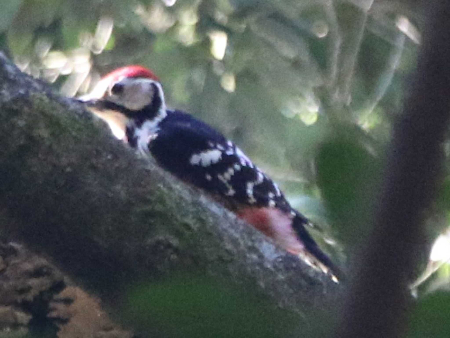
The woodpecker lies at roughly 78.6 centimeters from the camera.
